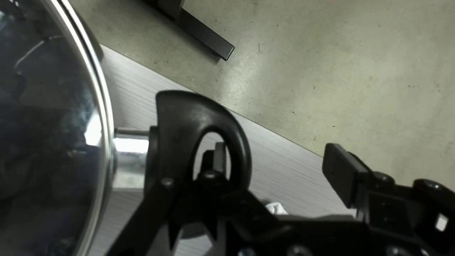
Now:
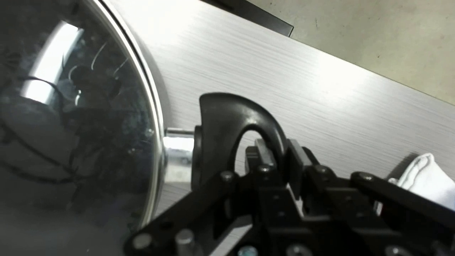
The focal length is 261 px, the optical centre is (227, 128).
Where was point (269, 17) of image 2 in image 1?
[210, 34]
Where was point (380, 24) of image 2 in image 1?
[318, 57]
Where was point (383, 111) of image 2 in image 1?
hidden
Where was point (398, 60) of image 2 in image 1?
[331, 93]
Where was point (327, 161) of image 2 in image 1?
hidden
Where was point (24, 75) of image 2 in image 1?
out of view
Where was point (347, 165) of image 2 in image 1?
hidden
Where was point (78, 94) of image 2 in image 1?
out of view
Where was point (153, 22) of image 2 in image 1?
out of view
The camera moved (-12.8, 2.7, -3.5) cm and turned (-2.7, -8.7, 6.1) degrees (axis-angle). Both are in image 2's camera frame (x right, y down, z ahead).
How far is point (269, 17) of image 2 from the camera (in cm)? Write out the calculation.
Same point in image 1: (210, 34)
Lens distortion: small
With the camera's turn undone = (210, 34) rotated by (2.7, 8.7, -6.1) degrees = (239, 20)
Shift in x = 239 − 269 = -30 px
Pixels from centre = 239 − 227 = 12 px
Depth = (focal length × move right − pixels from centre × move ahead) / shift = (261 × (-12.8) − 12 × (-3.5)) / (-30) = (-3340.8 − (-42)) / (-30) = -3298.8 / (-30) = 110.0 cm
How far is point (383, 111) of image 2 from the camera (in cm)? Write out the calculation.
Same point in image 1: hidden, so can't triangulate
Depth ≈ 29.0 cm
